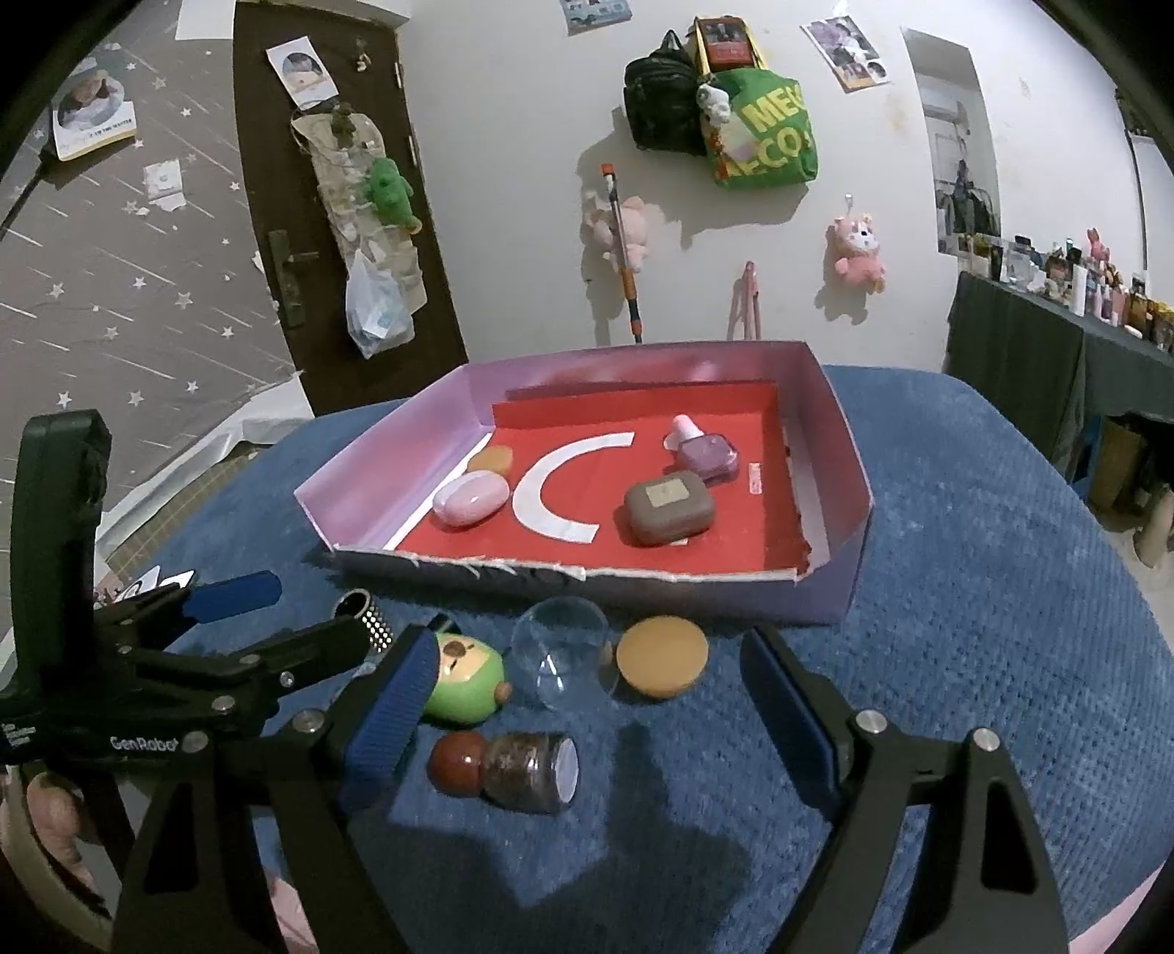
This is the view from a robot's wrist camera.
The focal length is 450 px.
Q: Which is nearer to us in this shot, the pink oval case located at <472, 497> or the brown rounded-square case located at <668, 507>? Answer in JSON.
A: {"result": "brown rounded-square case"}
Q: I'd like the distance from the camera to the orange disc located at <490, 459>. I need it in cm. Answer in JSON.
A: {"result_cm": 34.6}
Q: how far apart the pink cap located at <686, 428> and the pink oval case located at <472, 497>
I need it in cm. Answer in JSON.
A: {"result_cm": 16.0}
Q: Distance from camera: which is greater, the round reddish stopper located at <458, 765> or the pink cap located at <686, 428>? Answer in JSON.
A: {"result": "pink cap"}
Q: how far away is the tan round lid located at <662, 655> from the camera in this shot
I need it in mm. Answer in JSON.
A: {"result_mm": 175}
